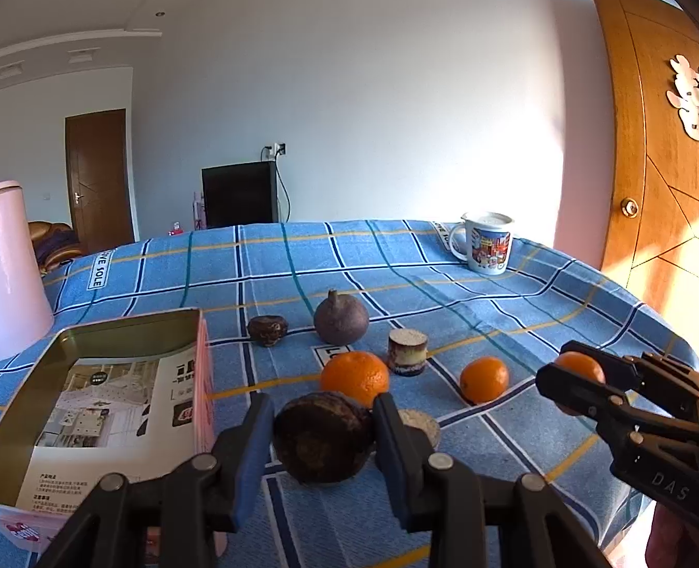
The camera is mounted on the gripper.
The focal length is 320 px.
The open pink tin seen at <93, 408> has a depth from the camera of 174 millimeters.
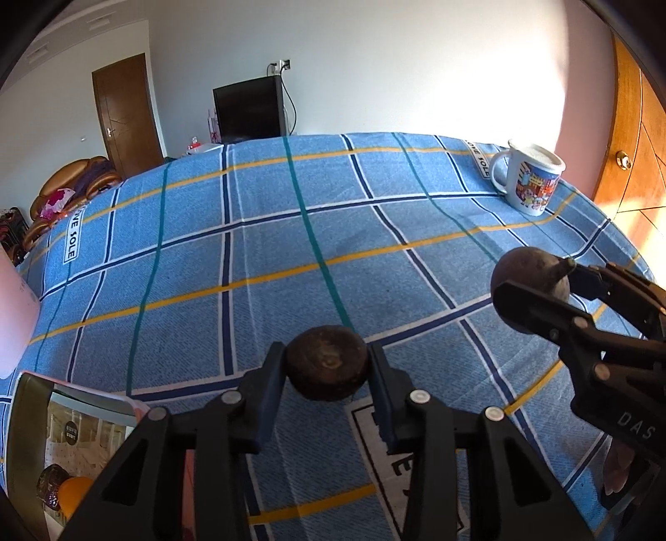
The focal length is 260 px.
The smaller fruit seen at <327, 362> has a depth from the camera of 102 millimeters.
